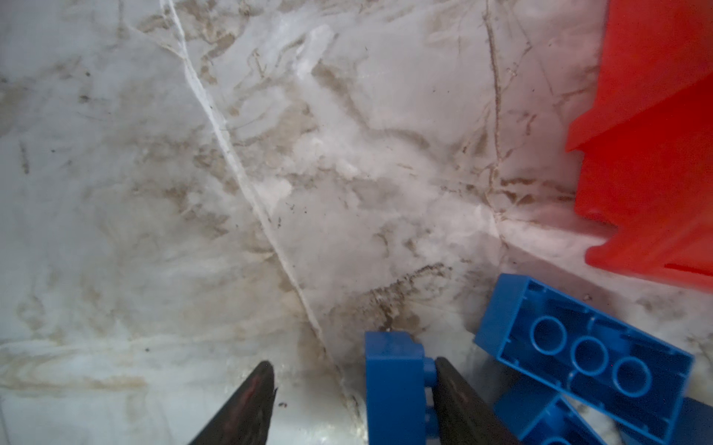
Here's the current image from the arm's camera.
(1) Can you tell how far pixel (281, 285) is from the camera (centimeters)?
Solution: Depth: 11.9 cm.
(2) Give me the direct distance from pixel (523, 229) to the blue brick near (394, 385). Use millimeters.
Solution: Estimated: 89 mm.
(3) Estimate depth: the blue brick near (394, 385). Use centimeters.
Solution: 8.5 cm.
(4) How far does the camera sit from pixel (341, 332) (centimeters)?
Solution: Looks like 11.6 cm.
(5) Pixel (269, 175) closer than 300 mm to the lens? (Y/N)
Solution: Y
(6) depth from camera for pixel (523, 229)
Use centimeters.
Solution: It's 11.7 cm away.
